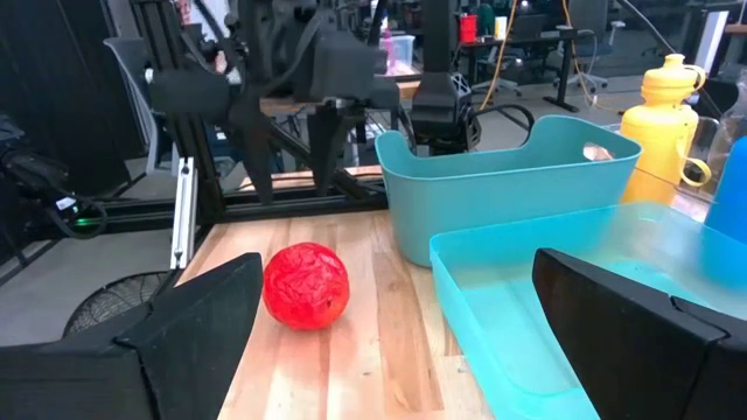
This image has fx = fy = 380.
Q1. Is the gripper pointing at the apple at [306, 286] tightly enough, meaning within 2 inches?
A1. No

Q2. What distance along the pointing axis separates the jaws from the apple at [306, 286] (inches)? No need to be exact. Use a full sentence.
A2. Projected onto the approach axis, the distance from the fingertips to the apple at [306, 286] comes to 7 inches.

